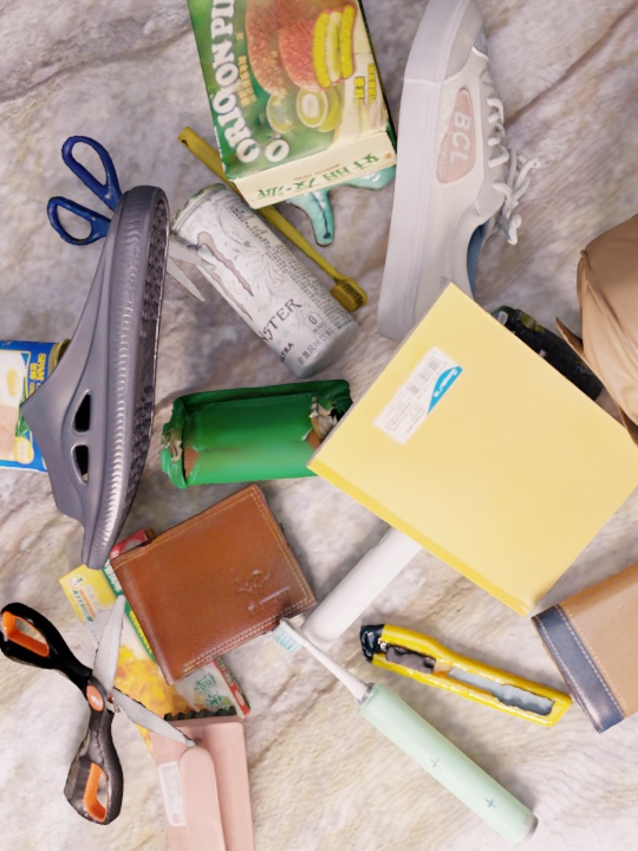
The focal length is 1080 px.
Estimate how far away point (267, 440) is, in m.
0.704
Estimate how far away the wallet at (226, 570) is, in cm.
77.3
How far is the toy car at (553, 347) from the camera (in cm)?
73.8
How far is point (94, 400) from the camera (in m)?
0.708
